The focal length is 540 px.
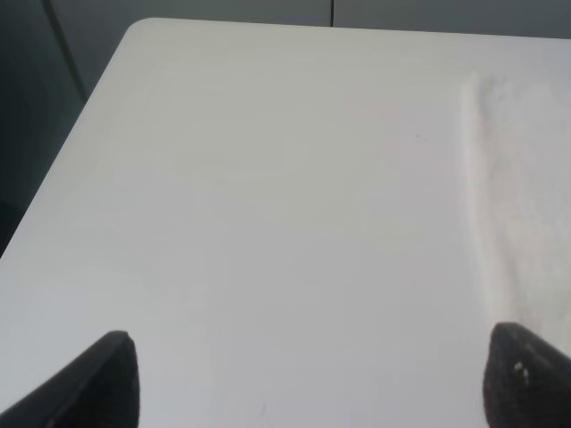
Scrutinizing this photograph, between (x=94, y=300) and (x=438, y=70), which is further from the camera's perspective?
(x=438, y=70)

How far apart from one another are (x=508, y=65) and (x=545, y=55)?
0.049 meters

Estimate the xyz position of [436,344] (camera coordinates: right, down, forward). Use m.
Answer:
(0.109, 0.096, 0.390)

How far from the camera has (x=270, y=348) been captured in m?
0.387

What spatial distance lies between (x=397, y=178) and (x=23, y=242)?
325mm

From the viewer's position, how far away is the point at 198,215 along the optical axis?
0.467 meters

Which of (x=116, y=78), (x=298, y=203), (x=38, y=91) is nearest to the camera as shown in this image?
(x=298, y=203)

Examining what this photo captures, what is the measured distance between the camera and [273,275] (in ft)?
1.399

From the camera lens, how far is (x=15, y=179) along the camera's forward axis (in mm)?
1068

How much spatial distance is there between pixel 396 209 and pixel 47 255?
29.2cm

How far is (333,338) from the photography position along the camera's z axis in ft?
1.287

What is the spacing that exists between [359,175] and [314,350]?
180mm

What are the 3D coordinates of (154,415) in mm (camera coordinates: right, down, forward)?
(-84, 132, 354)

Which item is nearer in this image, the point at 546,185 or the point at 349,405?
the point at 349,405

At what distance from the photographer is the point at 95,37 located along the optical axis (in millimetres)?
786

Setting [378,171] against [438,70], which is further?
[438,70]

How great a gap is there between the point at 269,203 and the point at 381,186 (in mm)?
102

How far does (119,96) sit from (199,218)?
0.192 metres

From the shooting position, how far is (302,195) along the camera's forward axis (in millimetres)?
482

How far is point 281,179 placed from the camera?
494 millimetres

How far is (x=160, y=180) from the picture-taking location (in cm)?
49.3

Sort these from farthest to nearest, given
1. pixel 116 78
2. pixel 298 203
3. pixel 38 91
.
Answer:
pixel 38 91 → pixel 116 78 → pixel 298 203

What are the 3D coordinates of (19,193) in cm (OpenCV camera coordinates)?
(-53.2, -3.6, 109.8)
